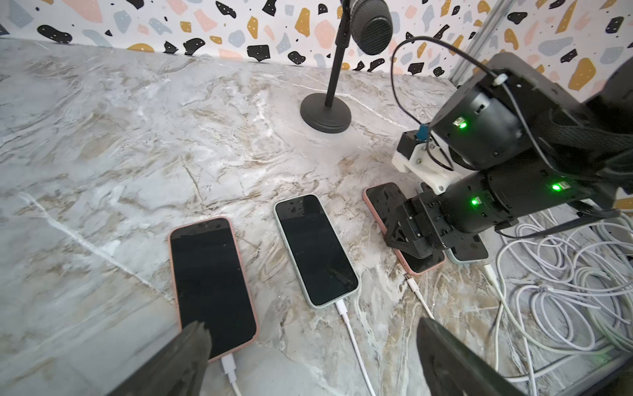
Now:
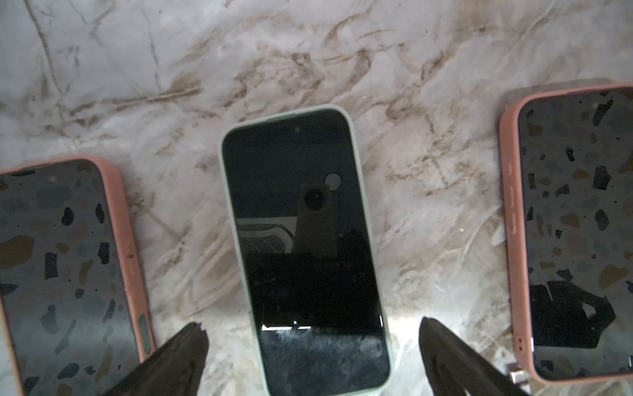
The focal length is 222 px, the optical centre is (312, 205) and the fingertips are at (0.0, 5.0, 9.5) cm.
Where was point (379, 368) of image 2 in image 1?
[353, 281]
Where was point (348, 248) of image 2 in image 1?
[328, 238]
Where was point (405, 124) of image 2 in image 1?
[335, 199]
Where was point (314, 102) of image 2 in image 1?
[303, 195]
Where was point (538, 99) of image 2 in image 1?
[370, 188]
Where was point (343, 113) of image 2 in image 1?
[315, 195]
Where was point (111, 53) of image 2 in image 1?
[224, 186]
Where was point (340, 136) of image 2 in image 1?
[315, 201]
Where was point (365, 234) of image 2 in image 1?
[333, 231]
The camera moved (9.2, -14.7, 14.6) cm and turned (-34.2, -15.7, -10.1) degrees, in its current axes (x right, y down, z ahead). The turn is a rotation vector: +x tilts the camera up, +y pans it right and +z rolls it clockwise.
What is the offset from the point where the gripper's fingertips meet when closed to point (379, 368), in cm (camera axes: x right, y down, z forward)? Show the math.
In image 1: (353, 281)
Lens distortion: small
Without the rotation = (353, 281) rotated by (34.2, 15.7, 10.1) degrees = (417, 157)
Shift in y = 157 - 368 = -211 px
Pixels from centre = 157 - 205 = -48 px
Depth = (focal length · move down - pixels from centre · move ahead) / shift = (222 · (-14.7) - (-48) · 14.6) / (-211) = (-3263.4 - (-700.8)) / (-211) = -2562.6 / (-211) = 12.1 cm
Right of the camera ≈ 3.7 cm
Down from the camera ≈ 8.3 cm
From the fingertips = (right, down, depth) - fingertips = (3.7, 8.3, 12.1) - (0.0, 5.0, 9.5) = (3.7, 3.3, 2.6) cm
Is that point where the fingertips would close? no
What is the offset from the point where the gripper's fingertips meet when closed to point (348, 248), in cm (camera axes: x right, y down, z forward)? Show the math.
In image 1: (328, 238)
Lens distortion: small
Without the rotation = (328, 238) rotated by (34.2, 15.7, 10.1) degrees = (405, 105)
Shift in y = 105 - 248 = -143 px
Pixels from centre = 105 - 205 = -100 px
Depth = (focal length · move down - pixels from centre · move ahead) / shift = (222 · (-14.7) - (-100) · 14.6) / (-143) = (-3263.4 - (-1460)) / (-143) = -1803.4 / (-143) = 12.6 cm
Right of the camera = (x - centre x) · depth / focal length = (348 - 312) · 12.6 / 222 = 2.0 cm
Down from the camera = (y - centre y) · depth / focal length = (248 - 205) · 12.6 / 222 = 2.4 cm
From the fingertips = (right, down, depth) - fingertips = (2.0, 2.4, 12.6) - (0.0, 5.0, 9.5) = (2.0, -2.6, 3.1) cm
Is that point where the fingertips would close? no
